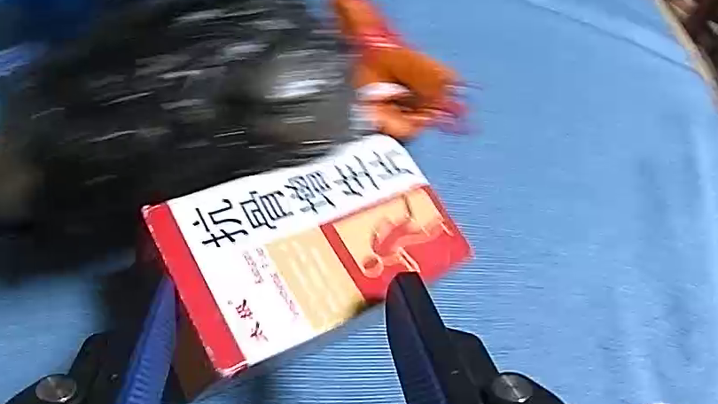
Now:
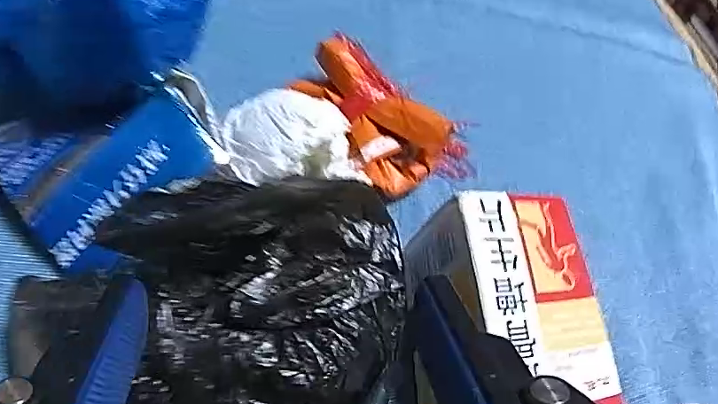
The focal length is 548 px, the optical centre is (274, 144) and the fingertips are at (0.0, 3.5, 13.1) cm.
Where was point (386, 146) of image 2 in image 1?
[390, 90]
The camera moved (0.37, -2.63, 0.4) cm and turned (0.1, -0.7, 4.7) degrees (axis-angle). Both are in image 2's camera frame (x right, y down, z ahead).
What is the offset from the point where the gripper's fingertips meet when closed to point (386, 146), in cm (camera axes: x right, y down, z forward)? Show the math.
In image 1: (390, 90)
Lens distortion: small
Without the rotation = (390, 90) rotated by (-0.1, 0.7, -4.7) degrees = (392, 81)
Parallax in y = 81 - 146 = -65 px
Pixels from centre = 81 - 144 = -63 px
Depth = (focal length · move down - pixels from centre · move ahead) / parallax = (548 · (-2.63) - (-63) · 0.4) / (-65) = (-1441.24 - (-25.2)) / (-65) = -1416.04 / (-65) = 21.8 cm
Right of the camera = (x - centre x) · depth / focal length = (386 - 274) · 21.8 / 548 = 4.5 cm
Down from the camera = (y - centre y) · depth / focal length = (146 - 144) · 21.8 / 548 = 0.1 cm
From the fingertips = (right, down, depth) - fingertips = (4.5, 0.1, 21.8) - (0.0, 3.5, 13.1) = (4.5, -3.4, 8.7) cm
Between the fingers? no
